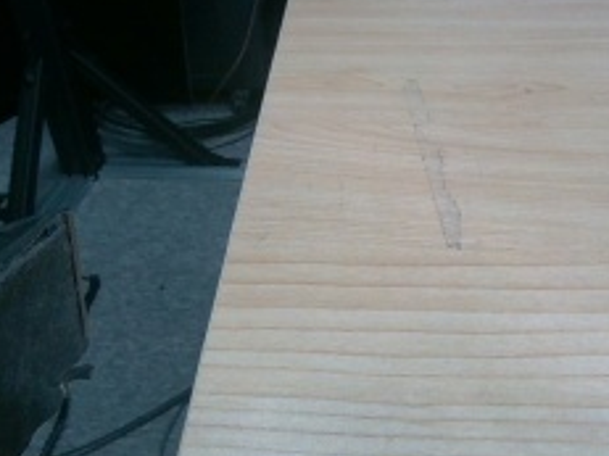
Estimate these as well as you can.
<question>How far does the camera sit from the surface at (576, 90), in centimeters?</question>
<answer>32.1 cm</answer>
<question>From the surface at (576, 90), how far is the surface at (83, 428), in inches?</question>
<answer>32.6 in</answer>
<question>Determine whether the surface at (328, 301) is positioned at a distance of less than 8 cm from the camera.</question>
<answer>no</answer>
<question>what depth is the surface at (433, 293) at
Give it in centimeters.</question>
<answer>20.1 cm</answer>
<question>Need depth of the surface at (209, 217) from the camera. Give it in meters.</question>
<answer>1.270 m</answer>
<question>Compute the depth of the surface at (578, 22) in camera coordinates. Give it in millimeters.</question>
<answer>409 mm</answer>
